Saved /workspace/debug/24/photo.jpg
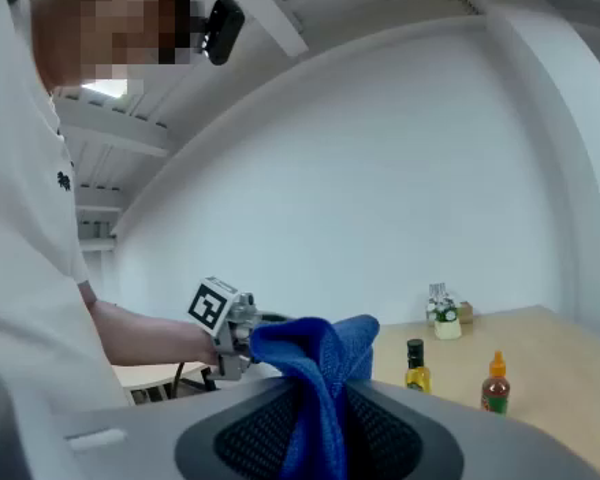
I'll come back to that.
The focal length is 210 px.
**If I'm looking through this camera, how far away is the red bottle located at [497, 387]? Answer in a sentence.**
Relative to the camera, the red bottle located at [497, 387] sits at a depth of 211 millimetres.

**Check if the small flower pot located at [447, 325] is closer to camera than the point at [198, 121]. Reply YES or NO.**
YES.

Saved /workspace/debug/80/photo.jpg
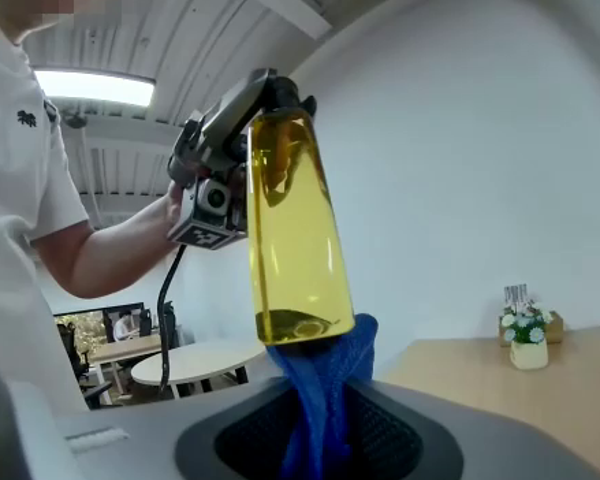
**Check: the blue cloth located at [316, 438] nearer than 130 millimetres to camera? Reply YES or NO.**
YES.

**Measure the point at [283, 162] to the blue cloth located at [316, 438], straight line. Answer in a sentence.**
The point at [283, 162] and the blue cloth located at [316, 438] sit about 135 millimetres from each other.

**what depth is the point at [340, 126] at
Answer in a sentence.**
The distance from the camera to the point at [340, 126] comes out to 1152 millimetres.

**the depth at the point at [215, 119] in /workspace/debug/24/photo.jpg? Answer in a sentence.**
Measured from the camera, the point at [215, 119] in /workspace/debug/24/photo.jpg is 1725 millimetres away.

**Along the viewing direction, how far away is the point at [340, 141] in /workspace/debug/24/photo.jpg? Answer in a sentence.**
The point at [340, 141] in /workspace/debug/24/photo.jpg has a depth from the camera of 1241 millimetres.

